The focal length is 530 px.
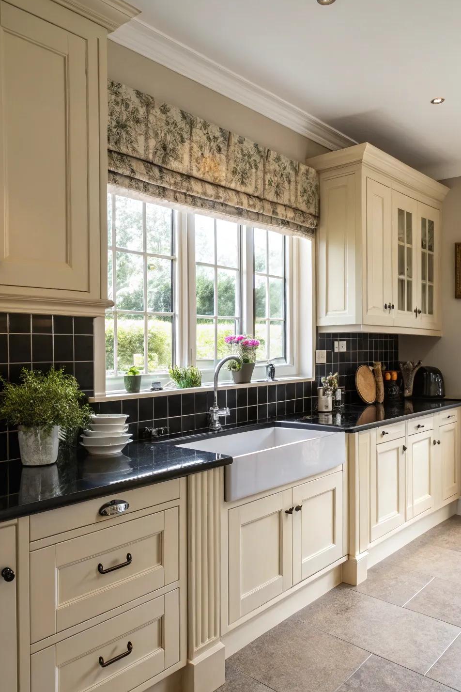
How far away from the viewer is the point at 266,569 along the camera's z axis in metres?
2.24

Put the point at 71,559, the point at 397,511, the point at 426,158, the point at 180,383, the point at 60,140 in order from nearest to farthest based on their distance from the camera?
the point at 71,559 → the point at 60,140 → the point at 180,383 → the point at 397,511 → the point at 426,158

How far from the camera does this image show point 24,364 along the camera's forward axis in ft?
6.38

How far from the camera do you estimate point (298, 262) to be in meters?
3.49

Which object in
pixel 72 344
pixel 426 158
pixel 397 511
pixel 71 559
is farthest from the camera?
pixel 426 158

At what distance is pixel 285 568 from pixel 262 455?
0.59 m

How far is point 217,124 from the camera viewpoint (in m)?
2.77

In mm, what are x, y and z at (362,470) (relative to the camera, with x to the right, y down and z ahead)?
(717, 675, 2850)

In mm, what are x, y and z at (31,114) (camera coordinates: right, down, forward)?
(-642, -747, 1693)

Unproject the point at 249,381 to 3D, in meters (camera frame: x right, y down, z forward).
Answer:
(0.11, 0.20, 2.98)

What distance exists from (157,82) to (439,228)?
2.66 meters

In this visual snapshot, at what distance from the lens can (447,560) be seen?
317cm

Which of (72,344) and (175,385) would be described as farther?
(175,385)

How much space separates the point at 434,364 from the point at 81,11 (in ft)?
11.7

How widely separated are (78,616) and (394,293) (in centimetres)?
286

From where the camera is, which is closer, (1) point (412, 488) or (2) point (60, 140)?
(2) point (60, 140)

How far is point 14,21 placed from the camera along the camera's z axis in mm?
1649

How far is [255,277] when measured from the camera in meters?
3.23

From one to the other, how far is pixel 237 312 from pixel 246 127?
1.05 meters

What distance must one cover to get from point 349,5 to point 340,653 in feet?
8.75

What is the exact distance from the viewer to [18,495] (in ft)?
4.66

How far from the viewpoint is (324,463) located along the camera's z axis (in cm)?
255

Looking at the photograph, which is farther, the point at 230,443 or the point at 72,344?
the point at 230,443
